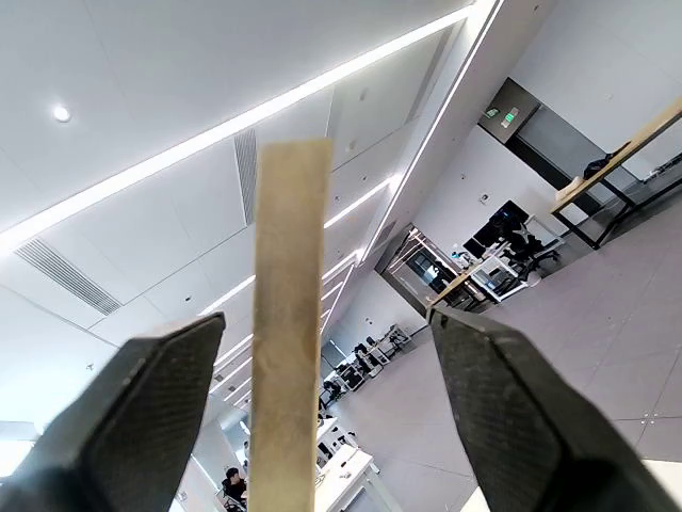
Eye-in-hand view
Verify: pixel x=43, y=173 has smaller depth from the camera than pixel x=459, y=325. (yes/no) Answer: No.
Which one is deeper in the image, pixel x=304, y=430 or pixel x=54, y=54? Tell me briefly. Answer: Pixel x=54, y=54 is deeper.
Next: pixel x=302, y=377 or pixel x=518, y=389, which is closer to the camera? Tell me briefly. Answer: Pixel x=518, y=389, it seems.
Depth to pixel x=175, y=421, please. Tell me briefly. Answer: Approximately 7.3 cm.
